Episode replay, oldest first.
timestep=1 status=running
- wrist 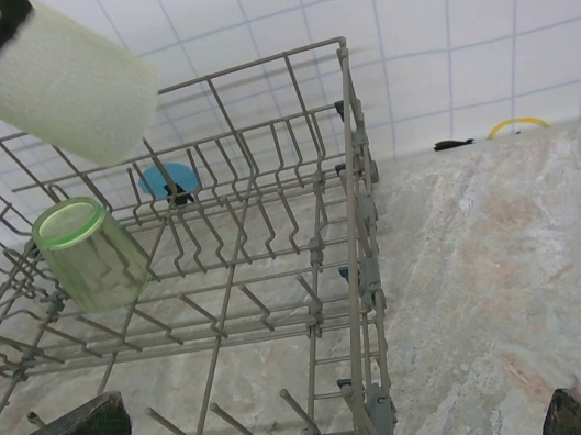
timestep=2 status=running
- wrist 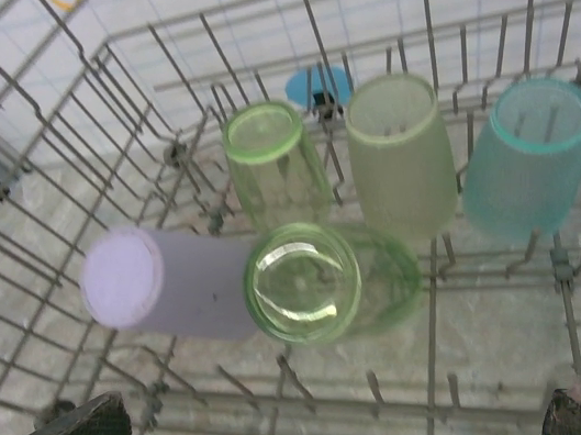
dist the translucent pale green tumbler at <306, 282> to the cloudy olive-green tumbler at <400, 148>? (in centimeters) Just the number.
10.4
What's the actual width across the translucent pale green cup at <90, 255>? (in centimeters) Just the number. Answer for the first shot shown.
7.5
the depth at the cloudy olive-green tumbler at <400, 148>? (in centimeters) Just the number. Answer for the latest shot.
25.9
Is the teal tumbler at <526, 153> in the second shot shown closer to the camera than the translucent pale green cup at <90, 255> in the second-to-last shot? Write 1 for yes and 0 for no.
1
